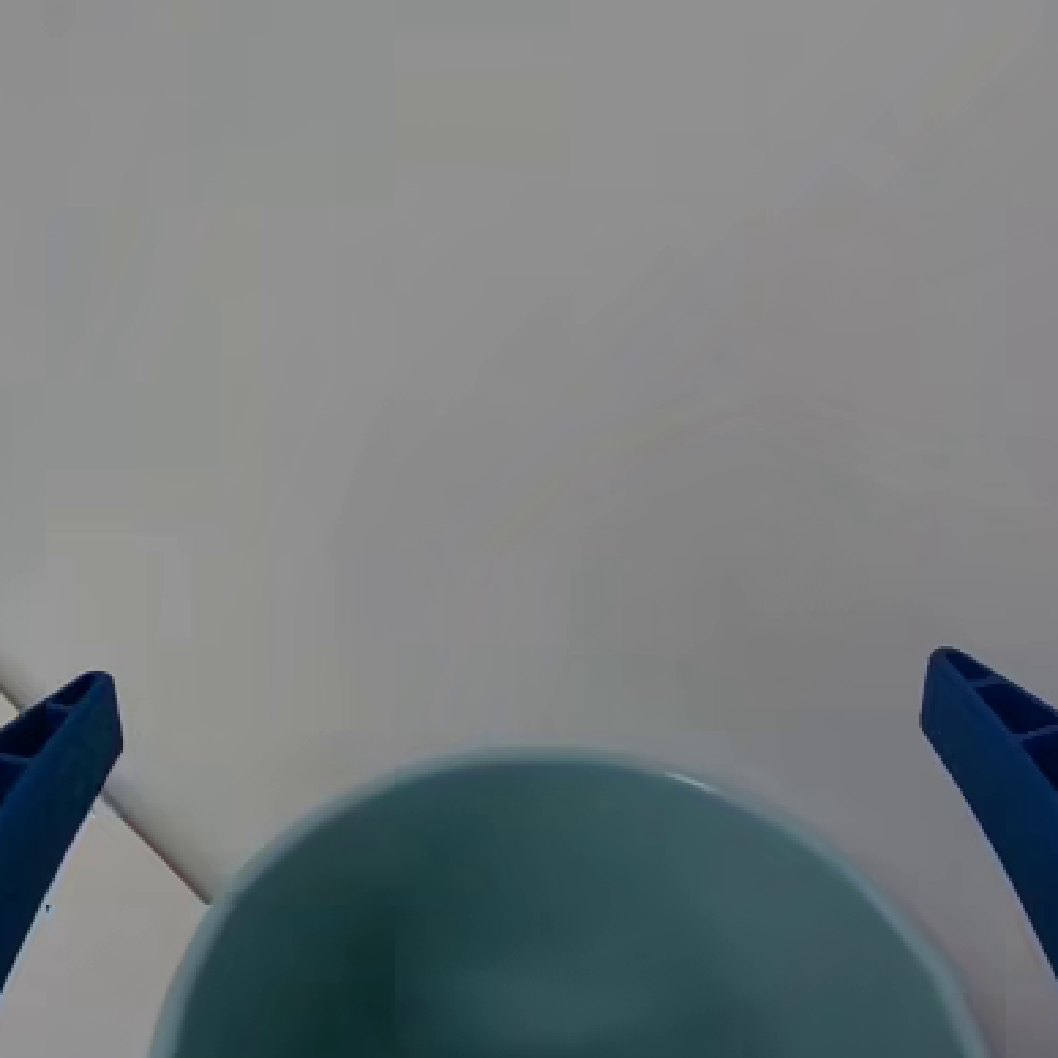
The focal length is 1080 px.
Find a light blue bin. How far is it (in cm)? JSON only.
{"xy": [484, 1002], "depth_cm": 30.0}
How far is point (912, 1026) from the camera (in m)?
0.236
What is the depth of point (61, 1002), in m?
0.459
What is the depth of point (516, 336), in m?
0.310
